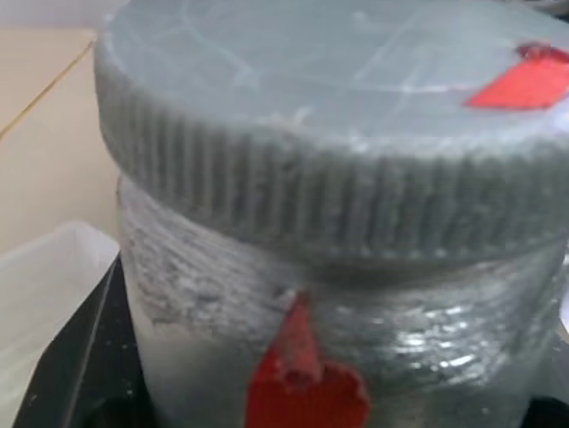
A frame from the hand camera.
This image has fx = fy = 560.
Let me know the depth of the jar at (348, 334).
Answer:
I'd estimate 5.7 cm.
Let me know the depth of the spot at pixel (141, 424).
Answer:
I'd estimate 6.1 cm.
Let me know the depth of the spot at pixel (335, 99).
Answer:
I'd estimate 5.2 cm.
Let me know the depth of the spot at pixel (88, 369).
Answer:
I'd estimate 6.2 cm.
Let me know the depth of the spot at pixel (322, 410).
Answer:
I'd estimate 5.8 cm.
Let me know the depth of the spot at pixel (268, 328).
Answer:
I'd estimate 5.6 cm.
